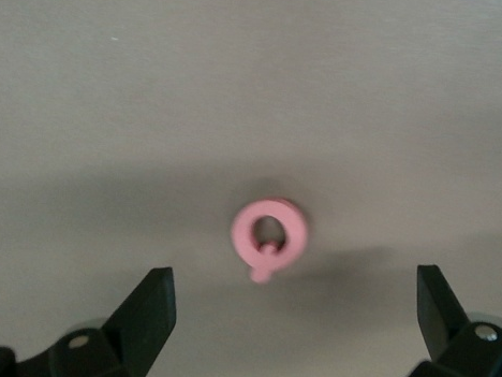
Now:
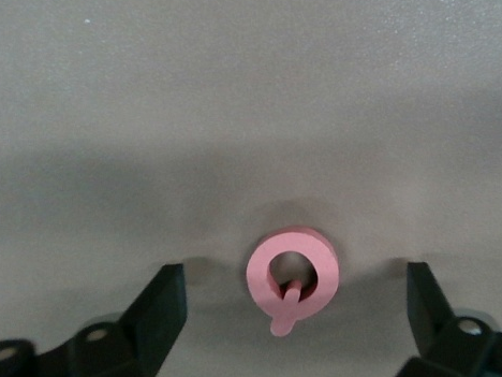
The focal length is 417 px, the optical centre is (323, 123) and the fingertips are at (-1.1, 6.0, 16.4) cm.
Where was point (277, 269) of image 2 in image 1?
[257, 230]
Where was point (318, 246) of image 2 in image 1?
[290, 213]
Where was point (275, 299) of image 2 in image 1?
[255, 253]
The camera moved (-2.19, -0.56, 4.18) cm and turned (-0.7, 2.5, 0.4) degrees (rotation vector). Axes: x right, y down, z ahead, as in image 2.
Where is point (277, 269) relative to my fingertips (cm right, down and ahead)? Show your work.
In image 1: (257, 230)
Lens distortion: small
Corrected for the turn = (257, 230) rotated by (0.7, -2.5, -0.4) degrees = (239, 226)
Disparity in y = 226 - 269 = -43 px
Pixels from centre = 226 - 123 = 103 px
Depth = (focal length * move down - pixels from centre * move ahead) / disparity = (417 * (-0.56) - 103 * 4.18) / (-43) = (-233.52 - 430.54) / (-43) = -664.06 / (-43) = 15.4 cm
Right of the camera = (x - centre x) * depth / focal length = (277 - 323) * 15.4 / 417 = -1.7 cm
Down from the camera = (y - centre y) * depth / focal length = (269 - 123) * 15.4 / 417 = 5.4 cm
Offset = (right, down, depth) - fingertips = (-1.7, 5.4, 15.4) - (-1.1, 6.0, 16.4) = (-0.6, -0.6, -1.0) cm
Between the fingers? yes
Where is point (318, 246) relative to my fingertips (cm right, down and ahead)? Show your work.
In image 1: (290, 213)
Lens distortion: small
Corrected for the turn = (290, 213) rotated by (0.7, -2.5, -0.4) degrees = (272, 208)
Disparity in x = 272 - 318 = -46 px
Pixels from centre = 272 - 323 = -51 px
Depth = (focal length * move right - pixels from centre * move ahead) / disparity = (417 * (-2.19) - (-51) * 4.18) / (-46) = (-913.23 - (-213.18)) / (-46) = -700.05 / (-46) = 15.2 cm
Right of the camera = (x - centre x) * depth / focal length = (318 - 323) * 15.2 / 417 = -0.2 cm
Down from the camera = (y - centre y) * depth / focal length = (246 - 123) * 15.2 / 417 = 4.5 cm
Offset = (right, down, depth) - fingertips = (-0.2, 4.5, 15.2) - (-1.1, 6.0, 16.4) = (0.9, -1.5, -1.2) cm
Between the fingers? maybe
